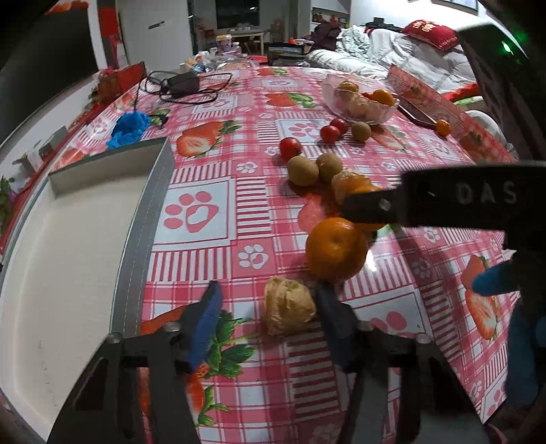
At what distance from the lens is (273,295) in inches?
3.98

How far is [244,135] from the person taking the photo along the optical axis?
227mm

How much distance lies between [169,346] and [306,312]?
66mm

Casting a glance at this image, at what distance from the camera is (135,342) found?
0.066 metres

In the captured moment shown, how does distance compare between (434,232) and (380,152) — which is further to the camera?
(380,152)

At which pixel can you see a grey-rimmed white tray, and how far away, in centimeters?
(147, 218), 13.3 centimeters

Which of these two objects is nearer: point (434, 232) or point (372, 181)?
point (434, 232)

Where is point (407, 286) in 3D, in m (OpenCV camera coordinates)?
(0.100, 0.038, 0.122)

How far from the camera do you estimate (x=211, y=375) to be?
9.4cm

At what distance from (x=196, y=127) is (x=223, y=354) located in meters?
0.266

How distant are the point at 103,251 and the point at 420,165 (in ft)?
1.174

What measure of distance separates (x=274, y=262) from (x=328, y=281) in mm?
37

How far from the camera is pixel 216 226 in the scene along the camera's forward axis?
0.500 feet

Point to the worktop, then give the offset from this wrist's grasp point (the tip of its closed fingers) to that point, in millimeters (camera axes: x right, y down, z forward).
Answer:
(239,191), offset (-24, -70, 42)

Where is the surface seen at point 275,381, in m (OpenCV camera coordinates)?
(0.004, 0.080, 0.093)

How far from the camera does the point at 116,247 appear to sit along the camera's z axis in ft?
0.458

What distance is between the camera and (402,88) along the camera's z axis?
0.410 metres

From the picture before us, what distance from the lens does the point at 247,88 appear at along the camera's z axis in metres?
0.347

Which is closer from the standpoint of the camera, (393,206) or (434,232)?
(393,206)
